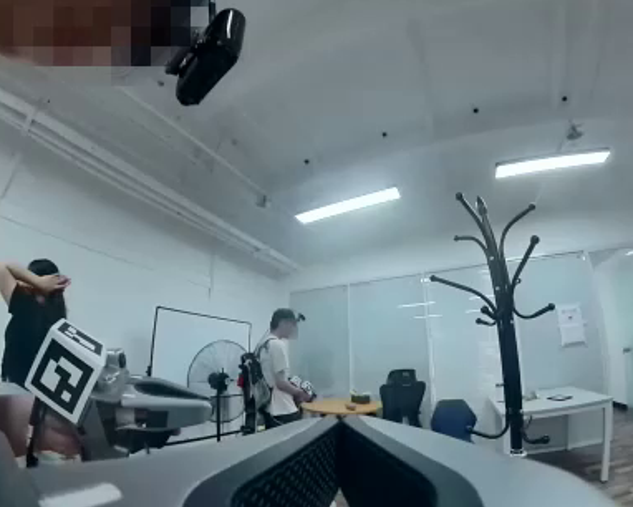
Judging by eye, the surface at <158, 91> is 2.30 m from the camera.
Looking through the camera, the surface at <323, 211> is about 2.75 m away.
The surface at <401, 72> lies at a distance from the surface at <489, 378> of about 3.39 m.
The camera sees the surface at <489, 378> at a depth of 2.22 m.
The picture puts the surface at <549, 421> at a depth of 1.63 m.
